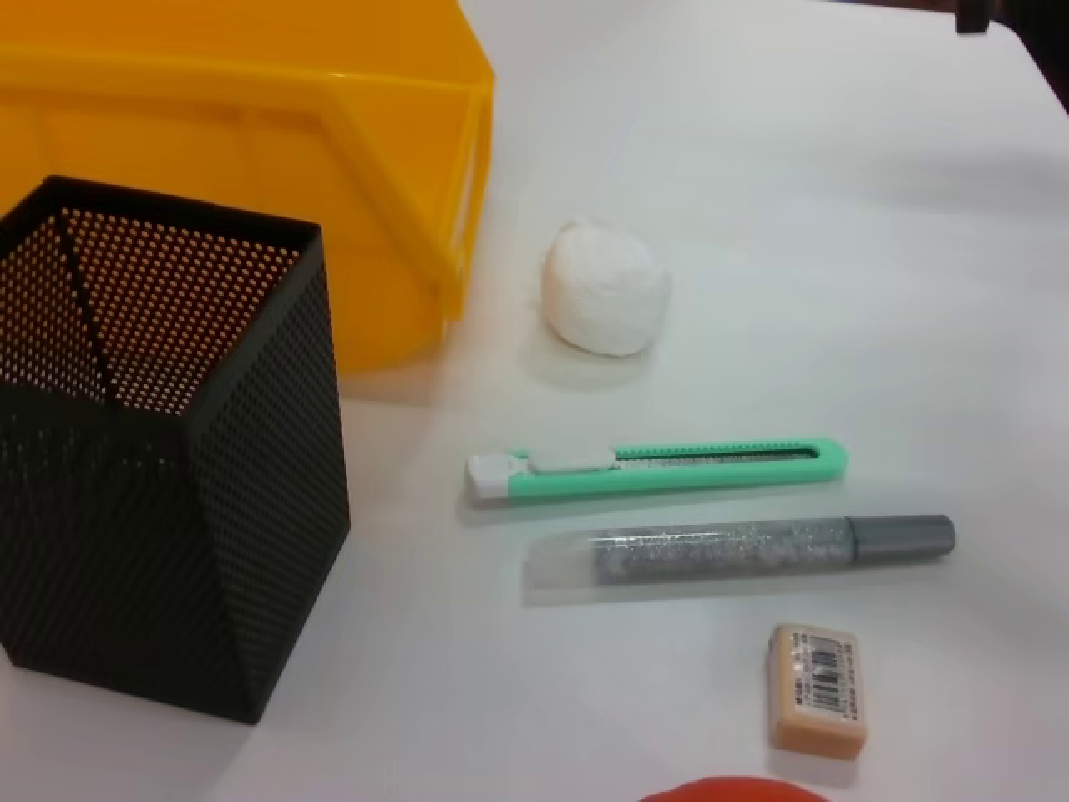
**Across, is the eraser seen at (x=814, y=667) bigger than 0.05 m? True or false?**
False.

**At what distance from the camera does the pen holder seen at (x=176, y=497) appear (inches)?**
That's 8.2 in.

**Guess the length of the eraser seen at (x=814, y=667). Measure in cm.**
Roughly 3.3 cm.

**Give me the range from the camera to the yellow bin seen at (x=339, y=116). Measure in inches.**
Estimated at 11.2 in.

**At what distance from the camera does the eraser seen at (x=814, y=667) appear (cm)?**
Estimated at 27.1 cm.

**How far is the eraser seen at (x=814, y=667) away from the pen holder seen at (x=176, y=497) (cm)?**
~16.8 cm

